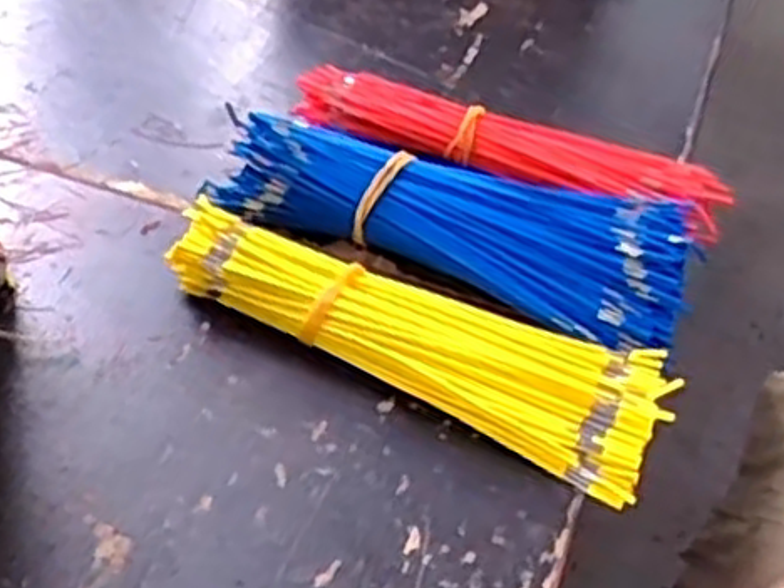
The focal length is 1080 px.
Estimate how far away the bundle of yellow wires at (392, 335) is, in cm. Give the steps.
Endpoints: (186, 207), (651, 439)
Physical size ~ 24.5 cm
Size in the image = sqrt((651 - 186)**2 + (439 - 207)**2) = 520 px
Depth = focal length * physical size / size in the image = 1080 * 24.5 / 520 = 50.9 cm
